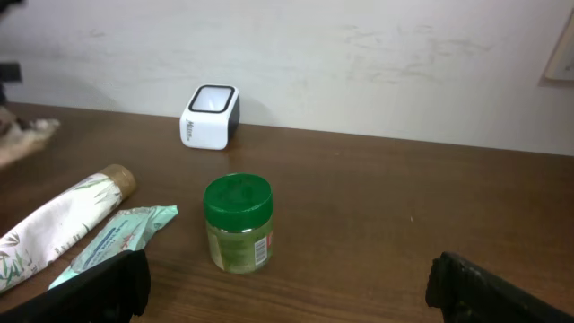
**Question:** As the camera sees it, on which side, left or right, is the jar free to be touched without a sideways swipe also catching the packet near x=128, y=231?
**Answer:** Right.

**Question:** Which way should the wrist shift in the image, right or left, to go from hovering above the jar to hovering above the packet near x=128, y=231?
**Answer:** Left.

